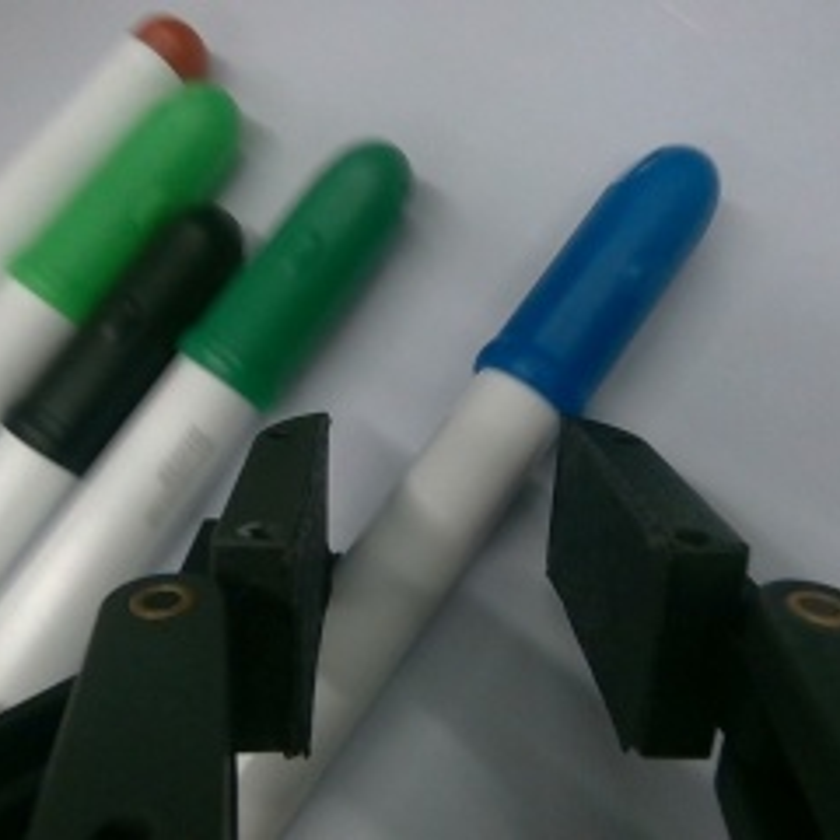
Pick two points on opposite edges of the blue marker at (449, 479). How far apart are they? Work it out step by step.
True size ≈ 1.3 cm
Opposite edges: (420, 459), (497, 513)
Size in pixels = sqrt((497 - 420)^2 + (513 - 459)^2) = 94 px
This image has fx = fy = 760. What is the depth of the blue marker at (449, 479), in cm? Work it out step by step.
Distance from the camera = focal length * true size / size in pixels = 760 * 1.3 / 94 = 10.5 cm
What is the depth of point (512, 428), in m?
0.106
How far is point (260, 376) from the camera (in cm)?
11.1
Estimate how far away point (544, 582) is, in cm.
11.0
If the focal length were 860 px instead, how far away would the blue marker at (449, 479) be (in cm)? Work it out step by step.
Distance from the camera = focal length * true size / size in pixels = 860 * 1.3 / 94 = 11.9 cm
